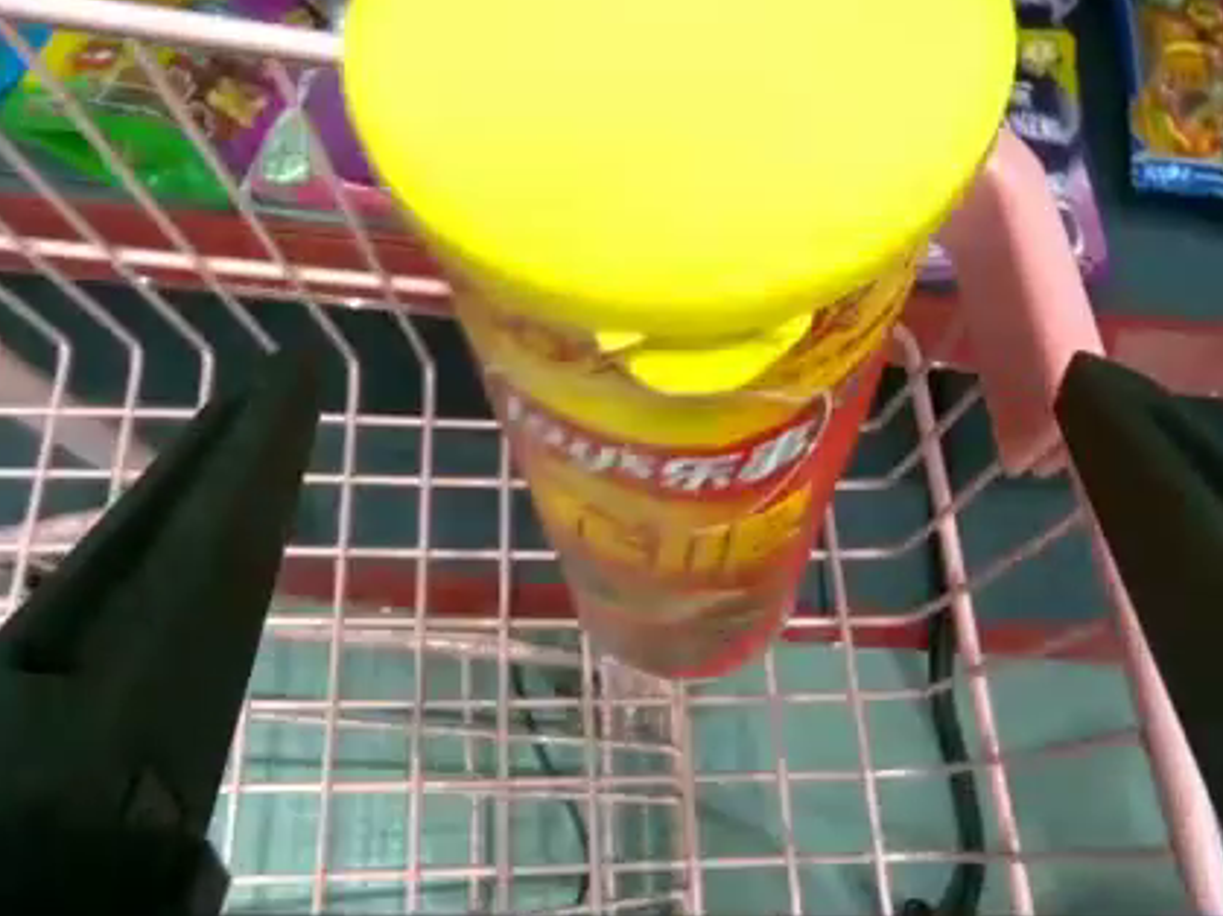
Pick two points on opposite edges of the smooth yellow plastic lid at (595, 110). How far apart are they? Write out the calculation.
True size ~ 6.6 cm
Edges: (351, 110), (999, 110)
Size in pixels = 999 - 351 = 648 px
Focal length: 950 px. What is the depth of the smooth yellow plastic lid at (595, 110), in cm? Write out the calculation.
Distance from the camera = focal length * true size / size in pixels = 950 * 6.6 / 648 = 9.7 cm
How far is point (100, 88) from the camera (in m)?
0.445
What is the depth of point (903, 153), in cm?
9.3
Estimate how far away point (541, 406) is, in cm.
12.3
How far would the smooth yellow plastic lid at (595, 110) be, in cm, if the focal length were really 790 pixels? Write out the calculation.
Distance from the camera = focal length * true size / size in pixels = 790 * 6.6 / 648 = 8.0 cm
